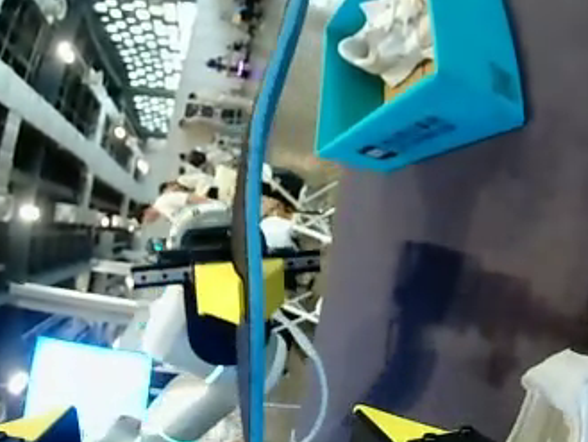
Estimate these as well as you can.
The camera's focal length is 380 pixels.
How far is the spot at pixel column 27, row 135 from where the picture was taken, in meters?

5.6 m

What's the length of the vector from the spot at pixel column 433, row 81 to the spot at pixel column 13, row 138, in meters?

6.9 m

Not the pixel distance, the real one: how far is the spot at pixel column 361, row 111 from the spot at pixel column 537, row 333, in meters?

0.5 m

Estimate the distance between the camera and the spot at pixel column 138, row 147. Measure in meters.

7.4 m

